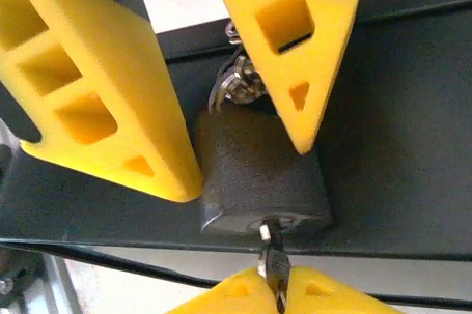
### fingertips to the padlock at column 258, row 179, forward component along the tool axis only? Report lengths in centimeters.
1.6 centimeters

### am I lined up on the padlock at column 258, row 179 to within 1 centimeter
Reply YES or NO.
NO

